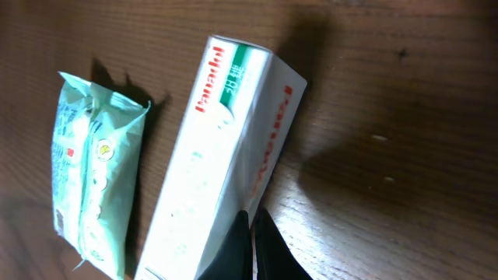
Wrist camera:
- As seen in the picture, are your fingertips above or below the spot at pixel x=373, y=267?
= Above
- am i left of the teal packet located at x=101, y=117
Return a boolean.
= False
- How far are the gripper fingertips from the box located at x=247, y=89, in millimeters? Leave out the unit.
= 53
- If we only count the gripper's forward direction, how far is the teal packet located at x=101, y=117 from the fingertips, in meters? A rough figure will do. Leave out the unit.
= 0.07
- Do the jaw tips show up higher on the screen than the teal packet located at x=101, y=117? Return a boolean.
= False
